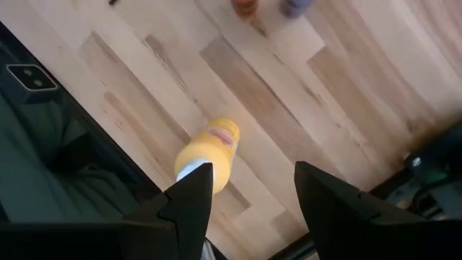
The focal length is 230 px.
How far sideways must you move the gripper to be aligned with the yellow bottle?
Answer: The off-center distance of the yellow bottle from the gripper centerline is 3.0 centimetres left.
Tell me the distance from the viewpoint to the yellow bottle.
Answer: The camera sees the yellow bottle at a depth of 19.9 centimetres.
